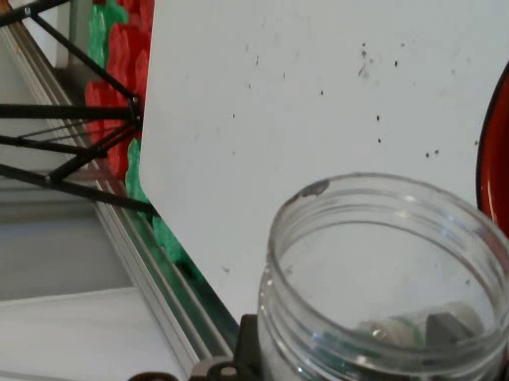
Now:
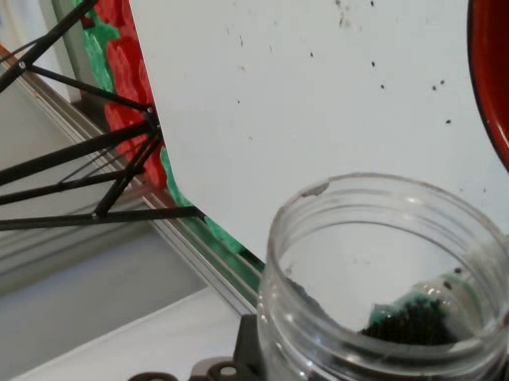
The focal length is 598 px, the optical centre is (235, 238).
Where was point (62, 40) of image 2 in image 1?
[68, 5]
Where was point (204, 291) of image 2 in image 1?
[130, 289]
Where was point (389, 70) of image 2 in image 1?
[392, 128]
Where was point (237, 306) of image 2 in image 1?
[158, 312]
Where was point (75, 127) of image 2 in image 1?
[48, 93]
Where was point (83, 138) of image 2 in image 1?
[53, 107]
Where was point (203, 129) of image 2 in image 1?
[188, 132]
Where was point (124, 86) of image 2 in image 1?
[116, 70]
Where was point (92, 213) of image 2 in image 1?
[46, 176]
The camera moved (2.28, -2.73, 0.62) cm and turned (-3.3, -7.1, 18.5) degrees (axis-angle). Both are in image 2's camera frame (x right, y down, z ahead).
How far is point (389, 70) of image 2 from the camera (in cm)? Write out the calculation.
Same point in image 1: (392, 128)
Lens distortion: small
With the camera's turn undone = (392, 128) rotated by (3.3, 7.1, -18.5) degrees = (424, 29)
Parallax in y = 29 - 70 = -41 px
Pixels from centre = 29 - 238 = -209 px
Depth = (focal length * move down - pixels from centre * move ahead) / parallax = (598 * (-2.73) - (-209) * 0.62) / (-41) = (-1632.54 - (-129.58)) / (-41) = -1502.96 / (-41) = 36.7 cm
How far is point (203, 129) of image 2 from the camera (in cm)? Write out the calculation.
Same point in image 1: (188, 132)
Lens distortion: small
With the camera's turn undone = (188, 132) rotated by (3.3, 7.1, -18.5) degrees = (224, 106)
Parallax in y = 106 - 129 = -23 px
Pixels from centre = 106 - 238 = -132 px
Depth = (focal length * move down - pixels from centre * move ahead) / parallax = (598 * (-2.73) - (-132) * 0.62) / (-23) = (-1632.54 - (-81.84)) / (-23) = -1550.7 / (-23) = 67.4 cm
